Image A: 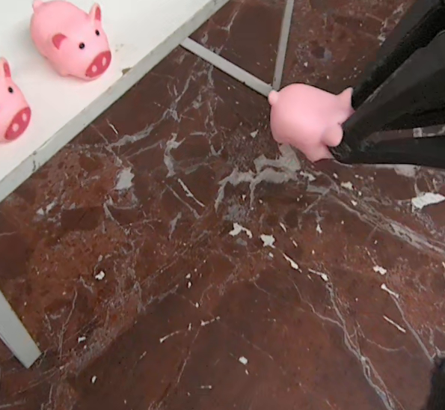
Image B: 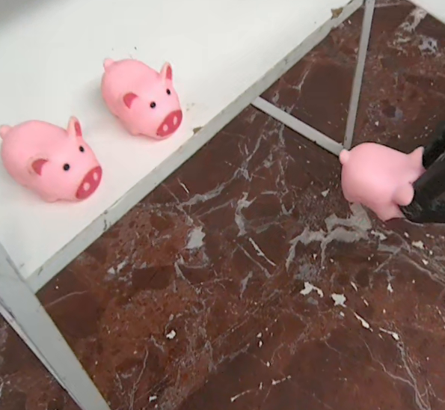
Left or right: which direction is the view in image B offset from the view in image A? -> left
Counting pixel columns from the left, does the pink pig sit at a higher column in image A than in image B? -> no
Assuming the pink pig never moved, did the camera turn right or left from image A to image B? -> left
